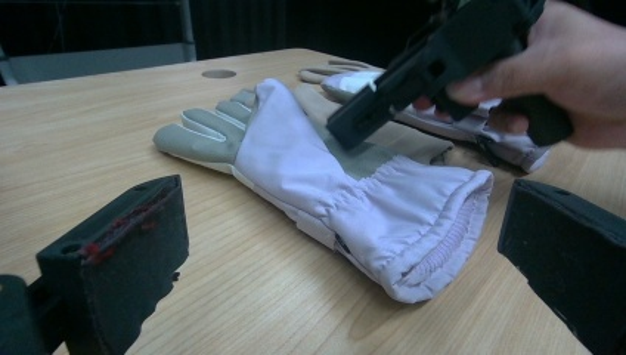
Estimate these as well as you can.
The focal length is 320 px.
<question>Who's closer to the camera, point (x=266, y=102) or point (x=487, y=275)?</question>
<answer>point (x=487, y=275)</answer>
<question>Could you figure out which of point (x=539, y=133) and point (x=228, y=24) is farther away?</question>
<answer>point (x=228, y=24)</answer>
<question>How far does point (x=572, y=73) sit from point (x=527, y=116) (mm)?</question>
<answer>37</answer>
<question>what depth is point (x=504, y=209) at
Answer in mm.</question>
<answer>227</answer>
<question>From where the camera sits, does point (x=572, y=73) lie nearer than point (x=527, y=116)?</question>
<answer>yes</answer>
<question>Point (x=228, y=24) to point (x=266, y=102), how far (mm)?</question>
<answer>1334</answer>
